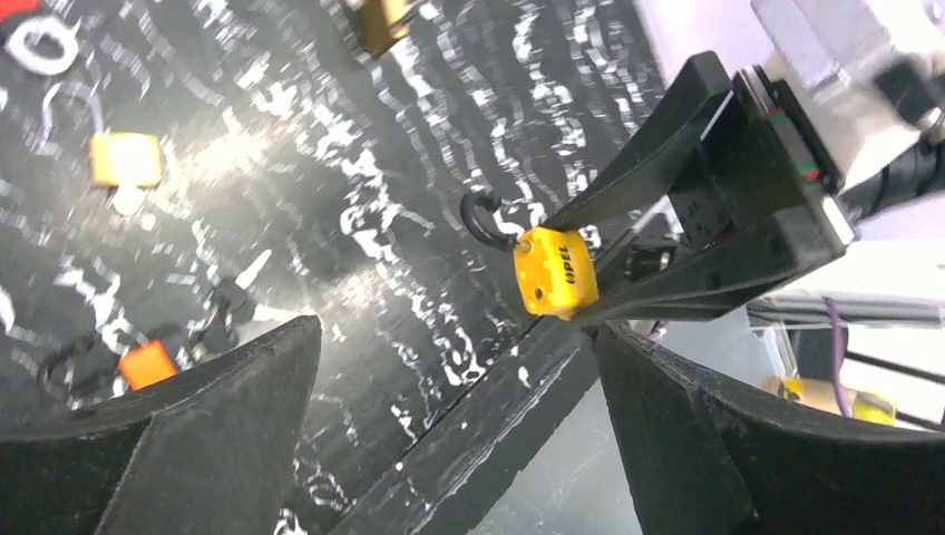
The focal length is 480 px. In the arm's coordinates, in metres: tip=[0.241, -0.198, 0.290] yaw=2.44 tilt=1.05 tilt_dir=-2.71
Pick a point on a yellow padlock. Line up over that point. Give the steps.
Yellow padlock: pixel (556, 273)
Going straight down, the gripper lands at: (248, 304)
Gap right in the picture ≈ 0.102 m
Gap up in the picture ≈ 0.020 m
Picture right, in the arm's axes = (cos(yaw), sin(yaw)) = (cos(2.44), sin(2.44)) = (-0.764, 0.645)
Picture up, in the arm's axes = (-sin(yaw), cos(yaw)) = (-0.645, -0.764)
Move = gap right × picture right + gap up × picture up = 0.102 × (-0.764, 0.645) + 0.020 × (-0.645, -0.764) = (-0.091, 0.051) m
Target = tip + move = (0.241, -0.198) + (-0.091, 0.051) = (0.150, -0.147) m
Distance to move = √((-0.091)² + 0.051²) = 0.104 m
Lined up already (within 0.02 m)? 0.104 ≥ 0.02, so no
